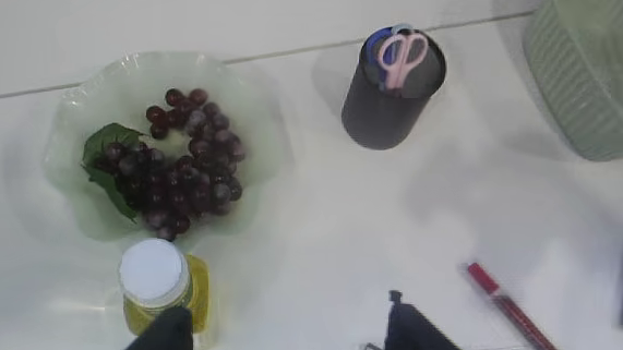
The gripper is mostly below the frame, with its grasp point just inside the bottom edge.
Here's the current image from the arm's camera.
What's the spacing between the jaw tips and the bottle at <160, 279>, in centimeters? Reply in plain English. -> Straight-line range from the fingertips to the bottle at <160, 279>: 21.1 cm.
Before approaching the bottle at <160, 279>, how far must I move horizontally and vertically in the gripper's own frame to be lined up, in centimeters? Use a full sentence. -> To center the bottle at <160, 279> on the tool axis, the gripper moves 7.4 cm to the left and 8.4 cm down.
